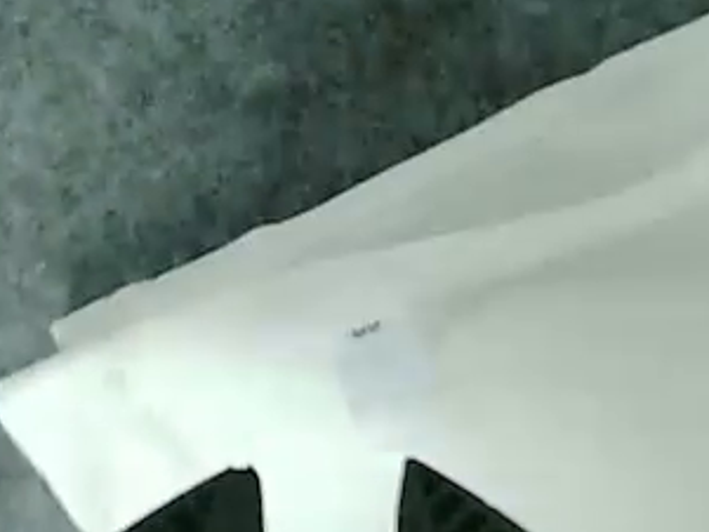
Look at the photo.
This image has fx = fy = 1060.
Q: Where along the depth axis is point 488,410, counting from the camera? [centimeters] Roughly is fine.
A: 17 cm
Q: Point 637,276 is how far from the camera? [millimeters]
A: 171 mm
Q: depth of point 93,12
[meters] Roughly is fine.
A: 0.17 m
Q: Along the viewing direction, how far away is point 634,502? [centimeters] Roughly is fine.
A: 18 cm
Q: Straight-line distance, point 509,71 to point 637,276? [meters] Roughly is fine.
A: 0.04 m
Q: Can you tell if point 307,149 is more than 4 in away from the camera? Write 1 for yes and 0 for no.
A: 1
